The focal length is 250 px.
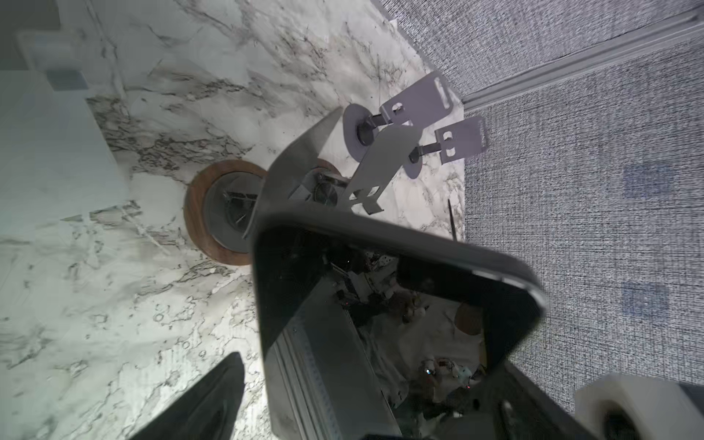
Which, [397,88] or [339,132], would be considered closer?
[339,132]

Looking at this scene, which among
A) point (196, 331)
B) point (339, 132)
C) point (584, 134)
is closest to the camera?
point (196, 331)

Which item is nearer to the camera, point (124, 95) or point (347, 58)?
point (124, 95)

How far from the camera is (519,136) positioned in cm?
66.8

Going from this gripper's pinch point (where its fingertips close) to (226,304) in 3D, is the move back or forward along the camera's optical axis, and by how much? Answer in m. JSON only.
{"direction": "forward", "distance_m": 0.132}

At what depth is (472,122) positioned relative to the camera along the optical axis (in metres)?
0.417

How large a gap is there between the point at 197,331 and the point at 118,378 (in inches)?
1.98

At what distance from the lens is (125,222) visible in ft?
0.586

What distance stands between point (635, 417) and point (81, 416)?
0.292 metres

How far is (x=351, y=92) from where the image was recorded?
1.178ft

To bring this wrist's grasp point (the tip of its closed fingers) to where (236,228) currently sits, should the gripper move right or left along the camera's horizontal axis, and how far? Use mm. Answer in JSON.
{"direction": "left", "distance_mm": 114}

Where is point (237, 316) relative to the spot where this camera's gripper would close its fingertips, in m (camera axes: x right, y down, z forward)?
(-0.118, 0.030, 0.139)

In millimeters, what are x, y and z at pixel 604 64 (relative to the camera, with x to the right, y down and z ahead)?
(549, -345, 559)

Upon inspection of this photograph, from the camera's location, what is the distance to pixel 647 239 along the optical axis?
50.7 centimetres

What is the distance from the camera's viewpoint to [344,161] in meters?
0.346

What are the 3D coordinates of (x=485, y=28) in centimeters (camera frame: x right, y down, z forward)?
(25.5, -38.5, 51.3)

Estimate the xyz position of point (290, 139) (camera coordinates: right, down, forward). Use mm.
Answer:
(-82, -92, 282)

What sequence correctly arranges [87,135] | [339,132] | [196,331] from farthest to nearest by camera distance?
[339,132]
[196,331]
[87,135]

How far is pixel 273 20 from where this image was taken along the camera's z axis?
0.270 metres

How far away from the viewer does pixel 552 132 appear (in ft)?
2.041

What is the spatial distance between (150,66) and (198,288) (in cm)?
17.0

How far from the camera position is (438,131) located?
0.437 metres

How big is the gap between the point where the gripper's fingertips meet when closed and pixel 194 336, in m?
0.185

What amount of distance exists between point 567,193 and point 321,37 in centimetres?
63.5

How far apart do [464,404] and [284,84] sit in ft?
1.013

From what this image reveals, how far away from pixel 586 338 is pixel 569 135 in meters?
0.448

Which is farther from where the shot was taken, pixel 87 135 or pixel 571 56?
pixel 571 56
